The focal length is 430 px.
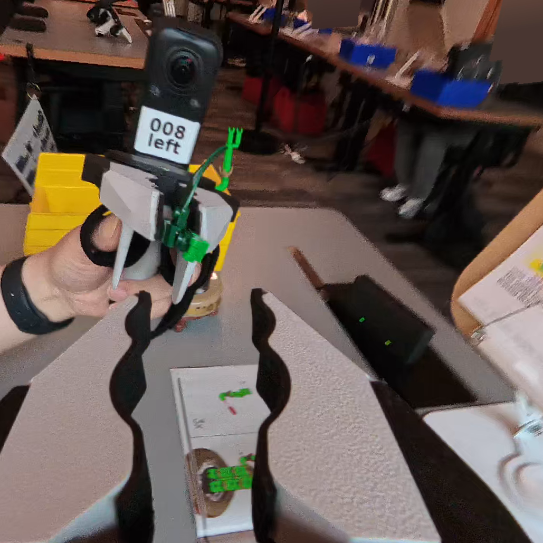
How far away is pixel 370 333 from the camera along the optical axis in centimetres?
61.3

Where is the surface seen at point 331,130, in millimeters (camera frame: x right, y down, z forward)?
(526, -1314, 4540)

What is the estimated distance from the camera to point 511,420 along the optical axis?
20.77 inches

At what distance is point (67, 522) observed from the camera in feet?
0.185

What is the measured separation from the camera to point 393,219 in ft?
9.566

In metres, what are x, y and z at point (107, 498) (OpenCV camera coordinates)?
(-0.026, 0.037, 0.061)

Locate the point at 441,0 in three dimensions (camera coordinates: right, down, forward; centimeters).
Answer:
(73.7, -119.3, 229.4)

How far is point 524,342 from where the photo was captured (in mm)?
390

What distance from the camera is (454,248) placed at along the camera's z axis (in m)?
2.442

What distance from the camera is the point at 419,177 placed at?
287.7 cm

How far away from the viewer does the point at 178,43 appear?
267 mm

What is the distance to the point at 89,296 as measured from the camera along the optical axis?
28.9 cm
